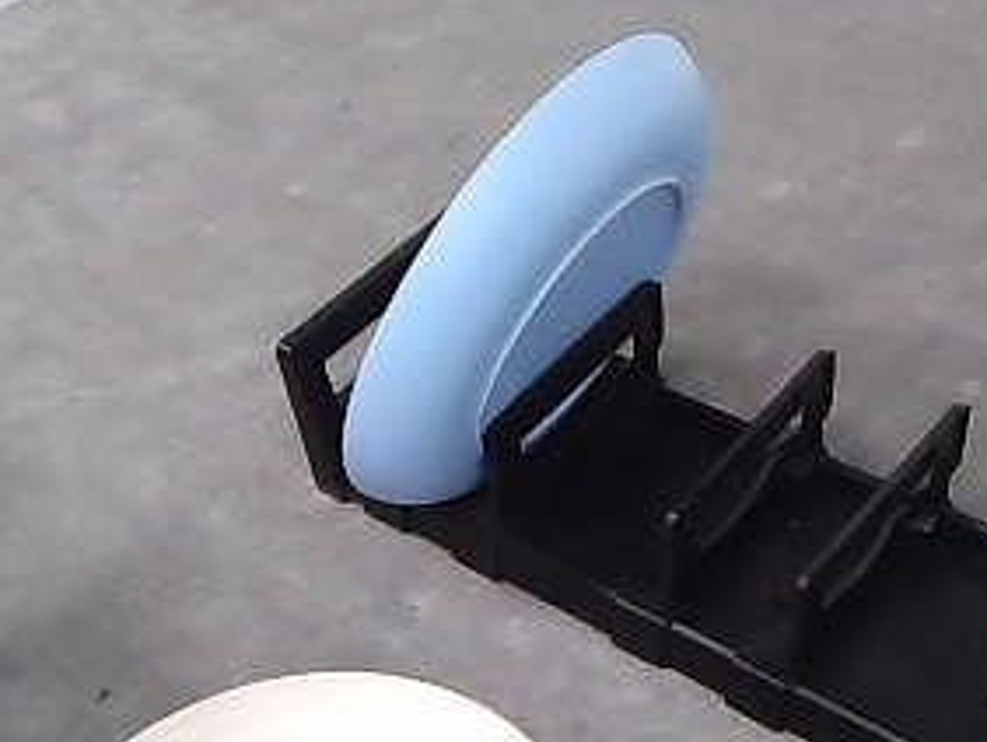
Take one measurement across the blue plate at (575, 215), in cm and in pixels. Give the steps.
Physical span ≈ 18.3 cm
Edge pixels: (348, 473), (695, 74)
Span in pixels = √((695 − 348)² + (473 − 74)²) = 529 px
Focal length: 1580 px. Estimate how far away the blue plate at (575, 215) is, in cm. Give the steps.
Distance = focal length × physical span ÷ span in pixels = 1580 × 18.3 ÷ 529 = 54.7 cm
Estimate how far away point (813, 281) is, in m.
0.718
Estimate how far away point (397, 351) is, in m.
0.506
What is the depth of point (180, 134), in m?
0.848
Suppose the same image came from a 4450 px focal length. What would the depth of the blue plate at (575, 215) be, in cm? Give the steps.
Distance = focal length × physical span ÷ span in pixels = 4450 × 18.3 ÷ 529 = 153.9 cm
